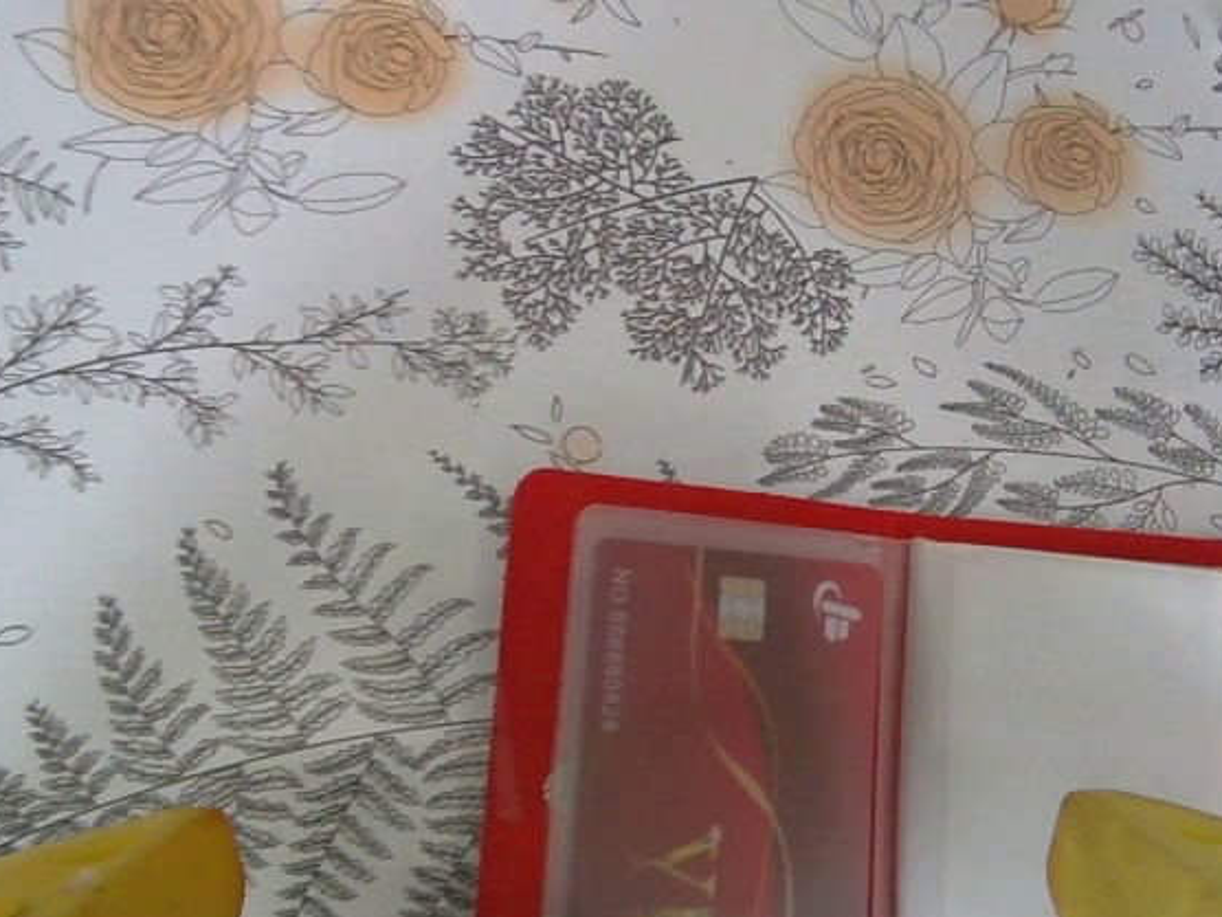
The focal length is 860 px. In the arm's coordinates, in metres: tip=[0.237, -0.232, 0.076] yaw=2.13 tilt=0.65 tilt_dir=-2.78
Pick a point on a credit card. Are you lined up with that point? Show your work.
Credit card: at (719, 880)
Where the gripper would land if lowered straight down: (599, 791)
Error right in the picture ≈ 0.021 m
Error up in the picture ≈ -0.015 m
Picture right, in the arm's axes = (cos(yaw), sin(yaw)) = (cos(2.13), sin(2.13)) = (-0.531, 0.848)
Picture up, in the arm's axes = (-sin(yaw), cos(yaw)) = (-0.848, -0.531)
Move = error right * picture right + error up * picture up = 0.021 * (-0.531, 0.848) + (-0.015) * (-0.848, -0.531) = (0.002, 0.026) m
Goal = tip + move = (0.237, -0.232) + (0.002, 0.026) = (0.239, -0.206) m
Distance to move = sqrt(0.002^2 + 0.026^2) = 0.026 m
Lined up (within 0.02 m)? 0.026 >= 0.02, so no
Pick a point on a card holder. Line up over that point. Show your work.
Card holder: at (798, 726)
Where the gripper would land if lowered straight down: (599, 791)
Error right in the picture ≈ 0.036 m
Error up in the picture ≈ 0.010 m
Picture right, in the arm's axes = (cos(yaw), sin(yaw)) = (cos(2.13), sin(2.13)) = (-0.531, 0.848)
Picture up, in the arm's axes = (-sin(yaw), cos(yaw)) = (-0.848, -0.531)
Move = error right * picture right + error up * picture up = 0.036 * (-0.531, 0.848) + 0.010 * (-0.848, -0.531) = (-0.028, 0.025) m
Goal = tip + move = (0.237, -0.232) + (-0.028, 0.025) = (0.209, -0.207) m
Distance to move = sqrt((-0.028)^2 + 0.025^2) = 0.038 m
Lined up already (within 0.02 m)? 0.038 >= 0.02, so no
